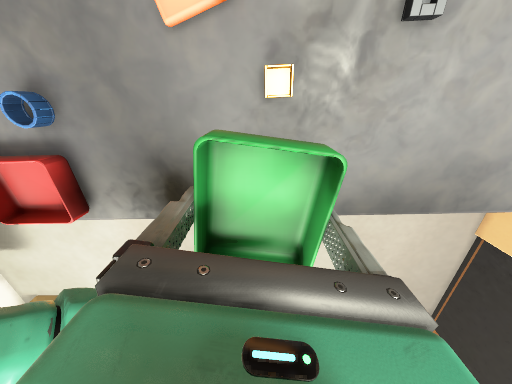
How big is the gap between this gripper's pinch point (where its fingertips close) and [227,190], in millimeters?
32

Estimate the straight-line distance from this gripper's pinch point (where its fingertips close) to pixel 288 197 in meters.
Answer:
0.03

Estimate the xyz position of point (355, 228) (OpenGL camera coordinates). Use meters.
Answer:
(0.675, -0.248, -1.289)

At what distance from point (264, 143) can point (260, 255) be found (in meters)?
0.12

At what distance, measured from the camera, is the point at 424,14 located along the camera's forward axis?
0.639 feet

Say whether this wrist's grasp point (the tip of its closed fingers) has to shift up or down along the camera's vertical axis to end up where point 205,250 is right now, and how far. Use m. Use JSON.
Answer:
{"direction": "down", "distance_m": 0.045}

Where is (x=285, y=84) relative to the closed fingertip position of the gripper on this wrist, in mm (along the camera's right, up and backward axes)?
(32, 144, -69)

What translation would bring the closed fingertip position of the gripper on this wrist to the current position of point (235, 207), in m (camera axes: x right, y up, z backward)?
(-0.023, -0.002, -0.008)

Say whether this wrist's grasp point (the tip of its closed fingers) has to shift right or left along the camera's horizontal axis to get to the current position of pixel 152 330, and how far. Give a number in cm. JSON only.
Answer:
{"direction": "left", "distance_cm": 3.0}

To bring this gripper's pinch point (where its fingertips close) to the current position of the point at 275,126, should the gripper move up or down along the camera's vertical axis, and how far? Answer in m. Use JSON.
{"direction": "up", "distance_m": 0.101}

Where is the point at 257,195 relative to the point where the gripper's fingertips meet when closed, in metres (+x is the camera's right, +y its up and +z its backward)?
(-0.003, 0.009, -0.003)

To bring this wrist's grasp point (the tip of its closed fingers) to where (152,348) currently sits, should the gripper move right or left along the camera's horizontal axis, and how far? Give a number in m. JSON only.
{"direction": "left", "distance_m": 0.028}

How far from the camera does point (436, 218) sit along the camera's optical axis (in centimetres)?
124.3

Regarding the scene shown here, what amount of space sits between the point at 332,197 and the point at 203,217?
0.10 meters

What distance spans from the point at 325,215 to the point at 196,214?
0.10 meters

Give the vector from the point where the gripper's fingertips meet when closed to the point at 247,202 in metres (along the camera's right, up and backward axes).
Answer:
(-0.012, 0.003, -0.006)

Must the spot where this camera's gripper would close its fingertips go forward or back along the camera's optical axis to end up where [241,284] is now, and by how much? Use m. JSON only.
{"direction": "back", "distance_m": 0.099}

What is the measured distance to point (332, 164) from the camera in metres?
0.14

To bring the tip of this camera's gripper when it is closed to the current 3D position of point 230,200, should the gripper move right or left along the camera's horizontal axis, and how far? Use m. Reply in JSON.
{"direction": "left", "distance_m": 0.027}

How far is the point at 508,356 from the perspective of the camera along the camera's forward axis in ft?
3.74
